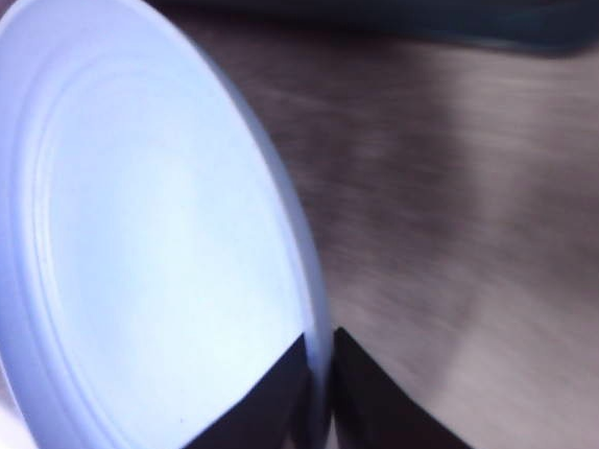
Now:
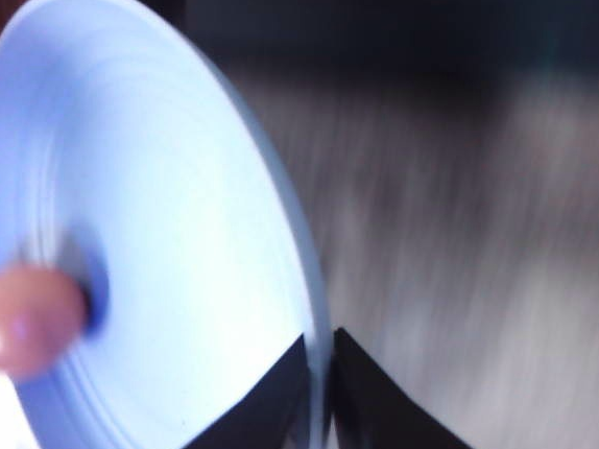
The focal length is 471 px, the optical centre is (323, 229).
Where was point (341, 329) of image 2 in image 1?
on the gripper
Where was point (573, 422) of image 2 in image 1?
[517, 367]
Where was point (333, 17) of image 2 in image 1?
out of view
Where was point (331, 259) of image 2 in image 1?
hidden
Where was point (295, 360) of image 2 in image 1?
on the gripper
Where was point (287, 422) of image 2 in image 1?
on the gripper
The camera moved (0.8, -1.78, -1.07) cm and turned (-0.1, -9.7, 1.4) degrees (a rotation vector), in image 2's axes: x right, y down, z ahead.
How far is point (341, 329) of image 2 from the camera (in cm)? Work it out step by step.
Match in image 1: it moves with the camera, so can't triangulate
Depth ≈ 12.4 cm
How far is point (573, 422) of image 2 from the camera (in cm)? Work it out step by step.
Match in image 1: (517, 367)
Lens distortion: small
With the camera's turn undone = (517, 367) rotated by (0.1, 9.7, -1.4) degrees = (622, 373)
Disparity in x = 622 − 573 = 49 px
Pixels from centre = 622 − 323 = 299 px
Depth = (focal length × move right − pixels from centre × move ahead) / disparity = (471 × 0.8 − 299 × (-1.07)) / 49 = (376.8 − (-319.93)) / 49 = 696.73 / 49 = 14.2 cm
